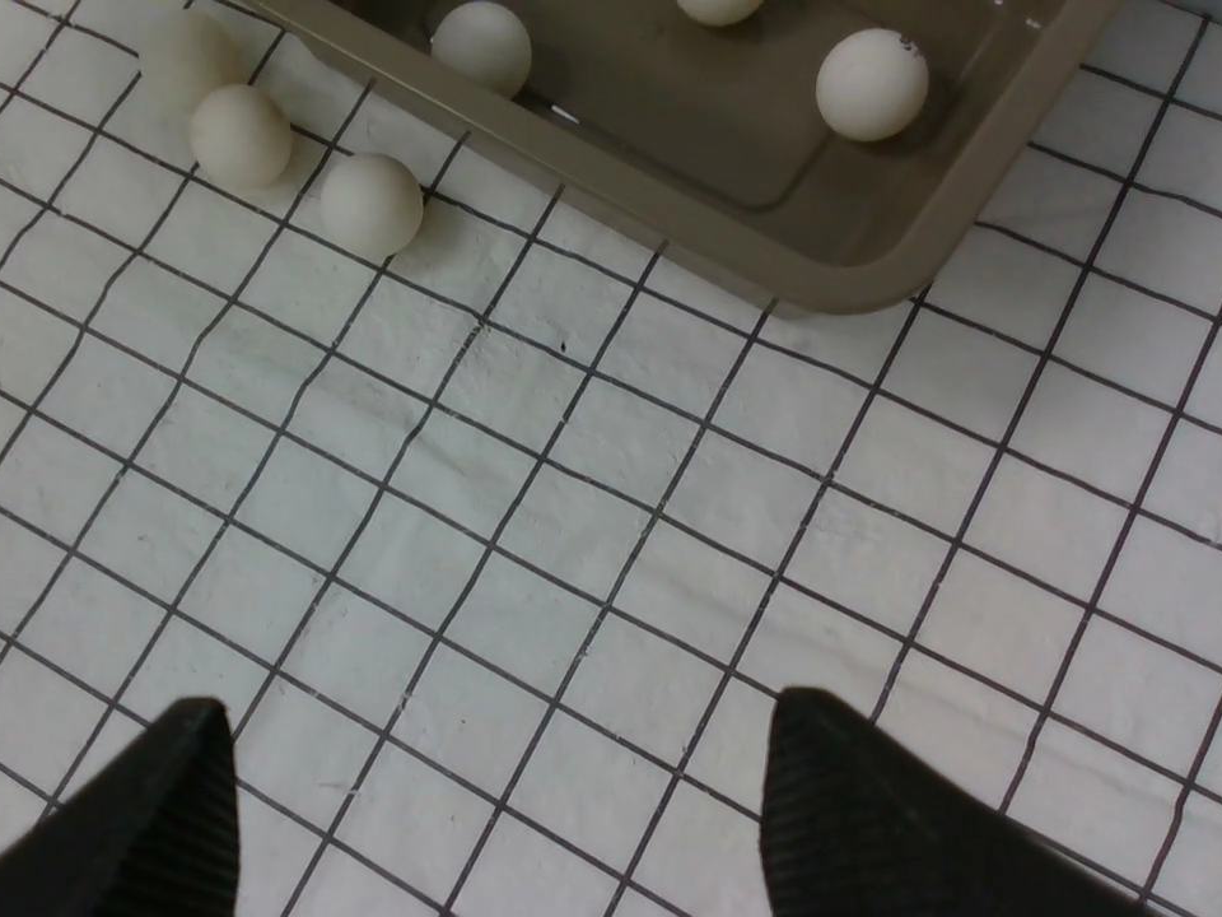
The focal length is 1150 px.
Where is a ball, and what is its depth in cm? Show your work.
Position in the image: (871, 74)
Opposite edges: (834, 47), (910, 123)
Size in pixels = √((910 − 834)² + (123 − 47)²) = 107 px
Physical size ≈ 4.0 cm
Depth = focal length × physical size ÷ size in pixels = 1150 × 4.0 ÷ 107 = 43.0 cm
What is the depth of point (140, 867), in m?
0.09
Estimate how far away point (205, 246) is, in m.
0.47
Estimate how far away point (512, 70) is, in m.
0.45
